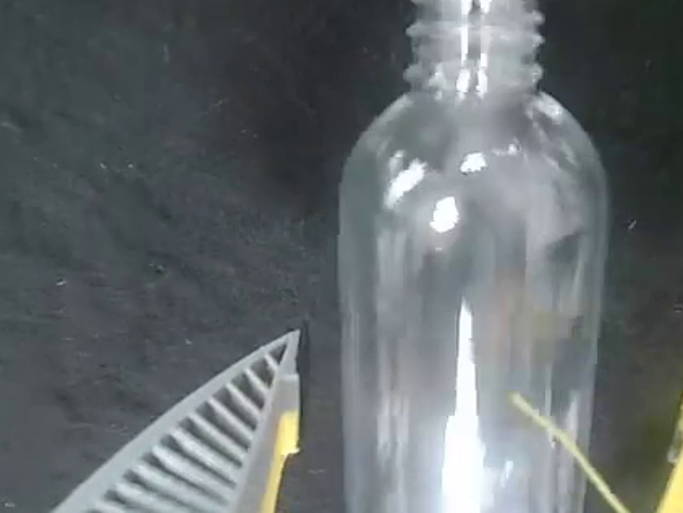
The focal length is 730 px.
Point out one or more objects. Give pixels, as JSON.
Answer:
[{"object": "bare bottle", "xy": [471, 327]}]

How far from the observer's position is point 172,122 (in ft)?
0.45

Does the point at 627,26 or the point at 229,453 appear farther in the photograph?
the point at 627,26

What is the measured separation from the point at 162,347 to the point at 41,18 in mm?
67

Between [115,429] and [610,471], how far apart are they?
0.368 ft

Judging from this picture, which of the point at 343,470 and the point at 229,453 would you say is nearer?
the point at 229,453

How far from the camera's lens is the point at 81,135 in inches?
5.41

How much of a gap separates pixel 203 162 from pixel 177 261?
0.02 metres

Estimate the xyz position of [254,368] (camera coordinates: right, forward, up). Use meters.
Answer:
(-0.014, 0.121, -0.018)

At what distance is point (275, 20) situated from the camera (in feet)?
0.42

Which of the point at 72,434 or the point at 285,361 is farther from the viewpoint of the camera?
the point at 72,434

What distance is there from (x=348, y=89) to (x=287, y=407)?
0.06m

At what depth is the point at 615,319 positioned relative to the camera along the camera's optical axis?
151 millimetres

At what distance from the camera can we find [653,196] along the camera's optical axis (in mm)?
139

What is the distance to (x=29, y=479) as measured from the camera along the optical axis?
0.17 meters

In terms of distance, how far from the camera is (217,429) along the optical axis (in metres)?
0.11

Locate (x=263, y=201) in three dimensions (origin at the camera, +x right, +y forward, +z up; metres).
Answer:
(-0.015, 0.141, 0.011)

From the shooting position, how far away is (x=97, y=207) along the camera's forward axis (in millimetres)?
143
